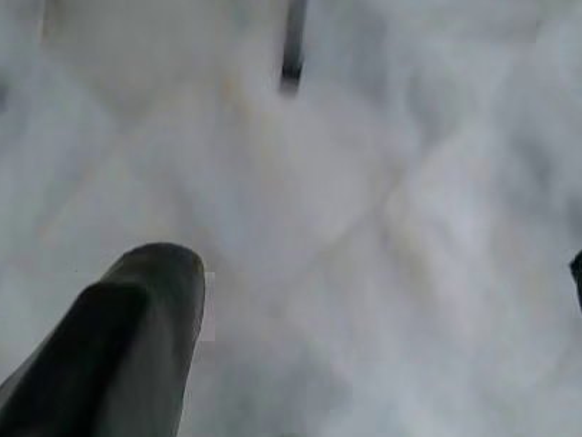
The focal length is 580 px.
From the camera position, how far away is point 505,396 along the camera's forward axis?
0.644m

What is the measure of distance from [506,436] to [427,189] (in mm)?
298

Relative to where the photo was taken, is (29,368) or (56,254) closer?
(29,368)

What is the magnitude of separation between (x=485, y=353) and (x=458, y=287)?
0.082 meters

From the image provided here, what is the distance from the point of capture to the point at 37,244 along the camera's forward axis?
27.85 inches

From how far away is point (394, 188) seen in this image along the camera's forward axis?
27.50 inches

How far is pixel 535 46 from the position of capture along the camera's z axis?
0.784 metres

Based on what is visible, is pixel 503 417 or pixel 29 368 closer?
pixel 29 368

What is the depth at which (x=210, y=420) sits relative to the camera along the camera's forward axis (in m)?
0.633

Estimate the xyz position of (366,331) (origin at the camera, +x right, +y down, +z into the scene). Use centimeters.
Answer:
(8.5, 13.0, 65.8)

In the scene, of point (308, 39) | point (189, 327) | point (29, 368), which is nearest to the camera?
point (29, 368)

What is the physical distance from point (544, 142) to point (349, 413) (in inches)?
16.38

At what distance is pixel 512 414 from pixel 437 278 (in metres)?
0.175

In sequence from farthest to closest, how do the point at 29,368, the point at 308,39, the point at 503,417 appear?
the point at 308,39
the point at 503,417
the point at 29,368

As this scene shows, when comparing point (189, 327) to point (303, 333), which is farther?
point (303, 333)

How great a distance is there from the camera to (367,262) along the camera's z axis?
67.7 cm

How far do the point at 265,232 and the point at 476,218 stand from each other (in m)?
0.255

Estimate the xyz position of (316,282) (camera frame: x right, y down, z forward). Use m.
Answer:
(0.028, 0.074, 0.671)

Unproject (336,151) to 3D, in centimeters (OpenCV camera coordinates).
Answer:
(5.3, -8.3, 70.7)

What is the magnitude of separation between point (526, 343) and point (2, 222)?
25.97 inches

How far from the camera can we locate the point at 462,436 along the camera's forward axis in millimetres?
633

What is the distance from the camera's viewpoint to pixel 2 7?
869 mm

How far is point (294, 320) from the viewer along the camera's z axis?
660 mm
